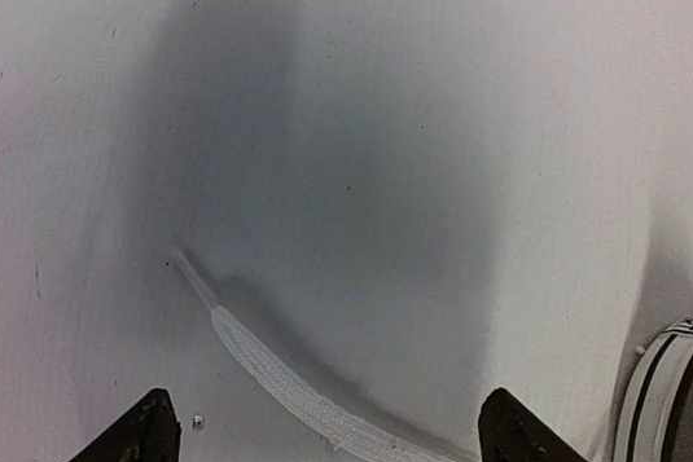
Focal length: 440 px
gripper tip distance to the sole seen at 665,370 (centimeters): 11.2
